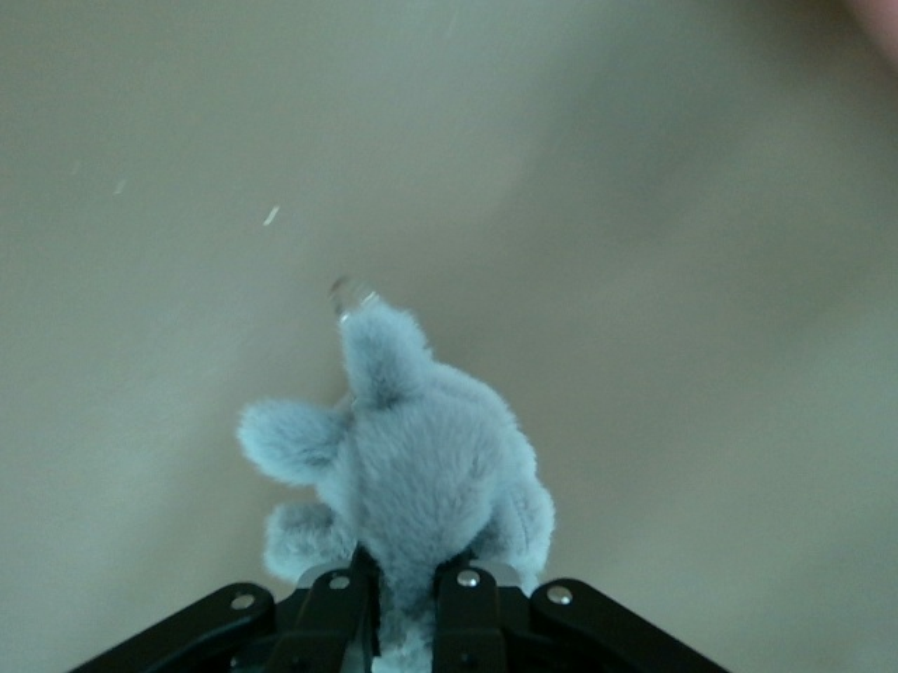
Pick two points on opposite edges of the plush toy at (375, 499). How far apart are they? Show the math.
Actual size ≈ 6.4 cm
Edges: (314, 566), (483, 384)
Size in the image = √((483 − 314)² + (566 − 384)²) = 248 px
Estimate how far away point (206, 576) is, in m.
0.399
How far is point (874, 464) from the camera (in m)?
0.378
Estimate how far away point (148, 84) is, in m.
0.283
